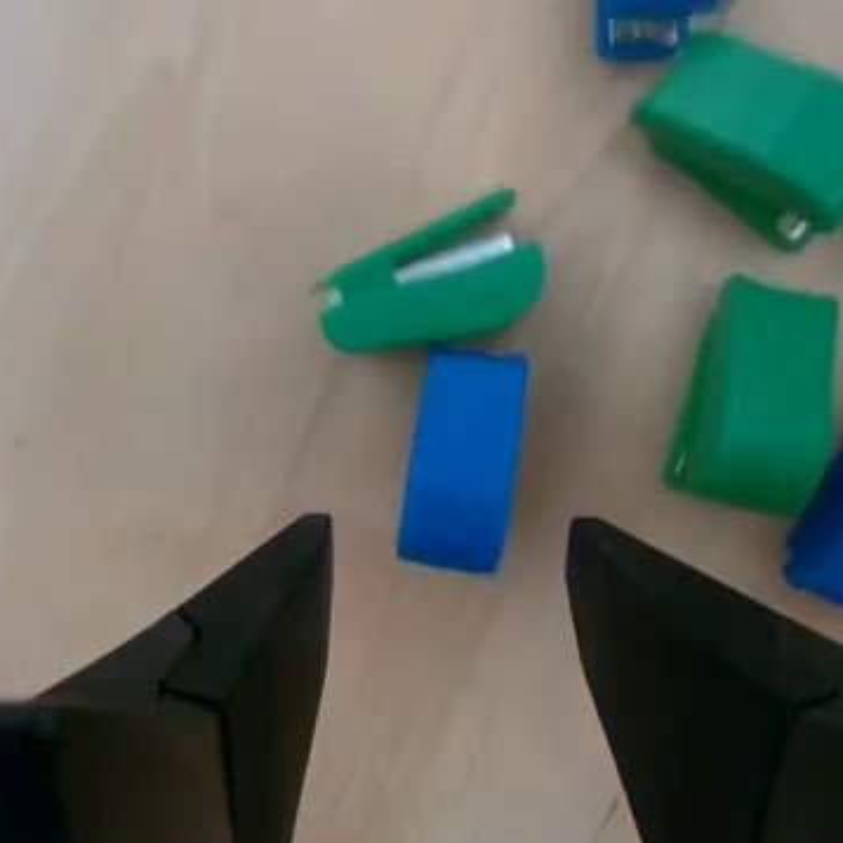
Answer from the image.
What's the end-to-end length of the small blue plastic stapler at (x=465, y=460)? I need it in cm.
3.7
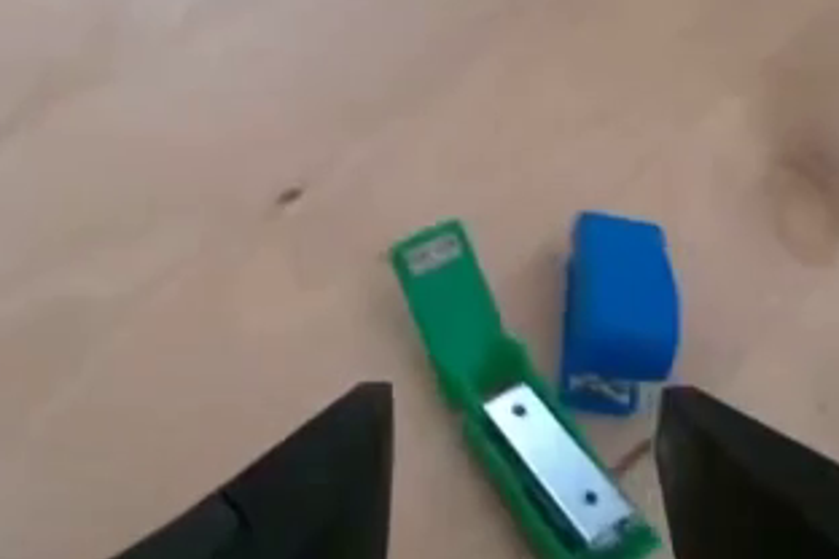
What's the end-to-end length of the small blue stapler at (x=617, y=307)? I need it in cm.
3.9
